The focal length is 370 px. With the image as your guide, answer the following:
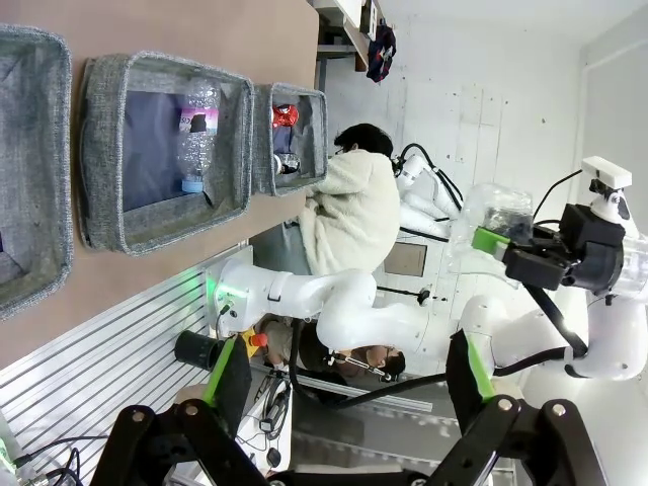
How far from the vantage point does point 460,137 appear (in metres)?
3.262

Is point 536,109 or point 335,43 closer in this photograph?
point 335,43

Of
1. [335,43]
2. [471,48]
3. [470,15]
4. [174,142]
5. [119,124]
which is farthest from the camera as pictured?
[471,48]

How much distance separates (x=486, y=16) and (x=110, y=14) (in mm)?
3443

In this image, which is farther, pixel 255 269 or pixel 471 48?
pixel 471 48

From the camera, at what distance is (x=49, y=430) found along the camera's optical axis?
1.406 ft

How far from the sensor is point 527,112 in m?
2.982

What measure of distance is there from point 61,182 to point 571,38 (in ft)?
12.636

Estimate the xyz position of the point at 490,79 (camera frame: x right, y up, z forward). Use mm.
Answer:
(1550, 1615, 3010)

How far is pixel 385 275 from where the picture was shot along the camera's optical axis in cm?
351.2

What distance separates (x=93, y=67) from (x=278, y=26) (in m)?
0.526

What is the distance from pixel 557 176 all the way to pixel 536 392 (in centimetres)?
220.9

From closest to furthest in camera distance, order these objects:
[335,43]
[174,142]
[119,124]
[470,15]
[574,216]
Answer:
[119,124] → [574,216] → [174,142] → [335,43] → [470,15]

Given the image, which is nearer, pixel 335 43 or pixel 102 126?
pixel 102 126

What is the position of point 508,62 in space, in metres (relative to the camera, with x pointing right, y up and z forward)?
(1.730, 1.786, 2.901)

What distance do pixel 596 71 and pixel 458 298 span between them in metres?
2.616

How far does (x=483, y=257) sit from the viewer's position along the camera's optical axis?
14.78 inches

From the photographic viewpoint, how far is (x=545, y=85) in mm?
2840

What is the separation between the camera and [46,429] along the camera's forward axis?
1.388ft

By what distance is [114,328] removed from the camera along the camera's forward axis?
60.1 cm

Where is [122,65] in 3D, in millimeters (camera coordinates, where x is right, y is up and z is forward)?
(-200, 178, 285)

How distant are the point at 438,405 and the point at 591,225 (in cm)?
390.3

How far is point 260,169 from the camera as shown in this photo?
0.660m
